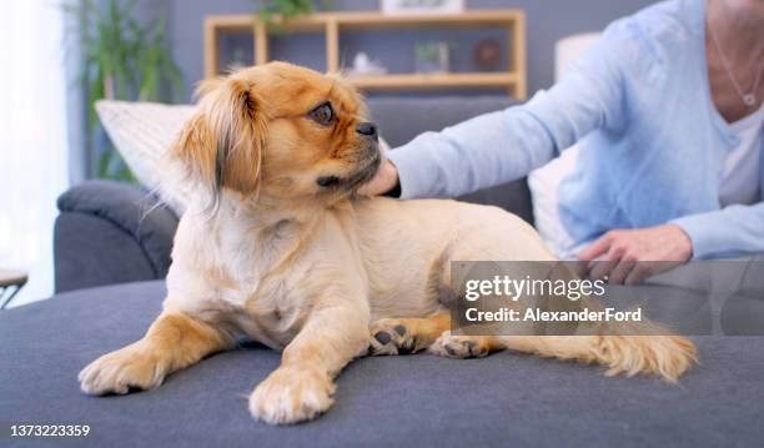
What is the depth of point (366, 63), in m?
4.000
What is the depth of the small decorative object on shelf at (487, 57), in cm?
417.2
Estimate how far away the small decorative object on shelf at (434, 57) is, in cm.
411.3
